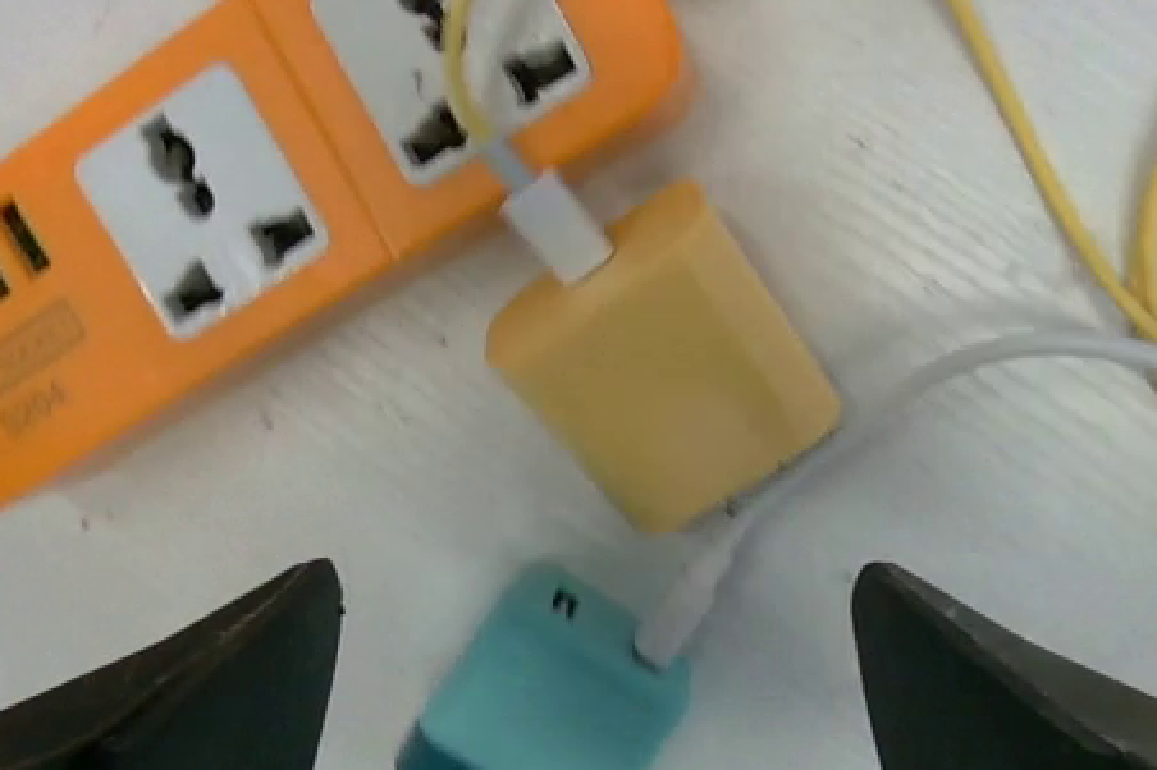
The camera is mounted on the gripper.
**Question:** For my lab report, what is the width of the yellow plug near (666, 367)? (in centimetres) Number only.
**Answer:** 4.0

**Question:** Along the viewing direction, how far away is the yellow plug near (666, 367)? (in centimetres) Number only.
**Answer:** 15.6

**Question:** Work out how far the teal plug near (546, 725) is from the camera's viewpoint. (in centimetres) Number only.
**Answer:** 17.9

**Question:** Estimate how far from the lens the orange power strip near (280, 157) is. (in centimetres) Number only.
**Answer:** 15.9

